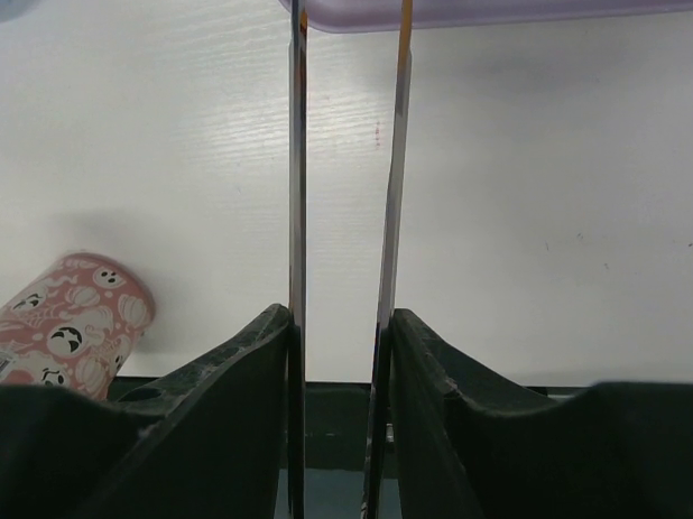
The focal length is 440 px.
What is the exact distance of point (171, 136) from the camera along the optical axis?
26.3cm

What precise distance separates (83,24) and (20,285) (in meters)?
0.23

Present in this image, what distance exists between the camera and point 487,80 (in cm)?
22.0

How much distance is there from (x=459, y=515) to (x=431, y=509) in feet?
0.04

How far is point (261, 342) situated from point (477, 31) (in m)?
0.18

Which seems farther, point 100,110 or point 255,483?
point 100,110

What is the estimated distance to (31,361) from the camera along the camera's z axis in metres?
0.25

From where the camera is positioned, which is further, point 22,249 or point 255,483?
point 22,249

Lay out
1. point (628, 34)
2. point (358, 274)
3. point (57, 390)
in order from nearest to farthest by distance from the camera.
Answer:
point (57, 390)
point (628, 34)
point (358, 274)

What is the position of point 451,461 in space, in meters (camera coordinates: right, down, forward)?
(0.015, 0.029, 0.062)

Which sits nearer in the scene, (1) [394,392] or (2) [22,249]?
(1) [394,392]

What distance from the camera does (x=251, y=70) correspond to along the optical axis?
9.19 inches

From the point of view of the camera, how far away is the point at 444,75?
8.70 inches

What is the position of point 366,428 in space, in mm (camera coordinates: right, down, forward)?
(18, 156, 405)

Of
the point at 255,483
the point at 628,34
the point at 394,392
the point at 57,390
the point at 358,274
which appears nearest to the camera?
the point at 57,390

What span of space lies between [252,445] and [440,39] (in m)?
0.20

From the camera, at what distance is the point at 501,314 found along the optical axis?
305 millimetres

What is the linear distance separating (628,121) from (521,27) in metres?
0.07

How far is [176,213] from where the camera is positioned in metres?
0.30

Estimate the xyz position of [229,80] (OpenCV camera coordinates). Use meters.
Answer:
(-0.064, -0.098, 0.238)

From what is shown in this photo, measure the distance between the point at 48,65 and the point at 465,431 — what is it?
0.977 ft

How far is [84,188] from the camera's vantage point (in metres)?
0.29

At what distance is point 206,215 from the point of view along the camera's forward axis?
29.3 centimetres
